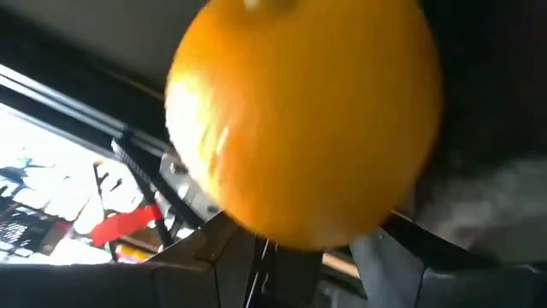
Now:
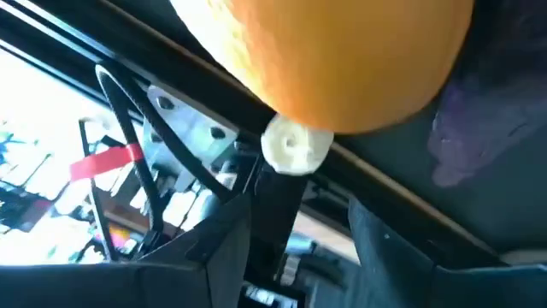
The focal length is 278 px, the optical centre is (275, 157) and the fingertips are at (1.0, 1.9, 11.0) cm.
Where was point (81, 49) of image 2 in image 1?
[100, 124]
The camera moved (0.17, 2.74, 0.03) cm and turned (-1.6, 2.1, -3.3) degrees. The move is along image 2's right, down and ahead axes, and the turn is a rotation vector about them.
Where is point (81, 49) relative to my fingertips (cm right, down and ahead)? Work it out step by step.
Match in image 1: (100, 124)
Lens distortion: small
Corrected for the turn = (100, 124) rotated by (1.6, -2.1, 3.3) degrees = (87, 105)
Parallax in y = 105 - 49 = 56 px
Pixels from centre = 105 - 157 = -52 px
Depth = (focal length · move down - pixels from centre · move ahead) / parallax = (278 · 2.74 - (-52) · 0.03) / 56 = (761.72 - (-1.56)) / 56 = 763.28 / 56 = 13.6 cm
Right of the camera ≈ -9.6 cm
Down from the camera ≈ -5.4 cm
Offset = (right, down, depth) - fingertips = (-9.6, -5.4, 13.6) - (1.0, 1.9, 11.0) = (-10.6, -7.3, 2.6) cm
Would closing now pinch that exact spot? no
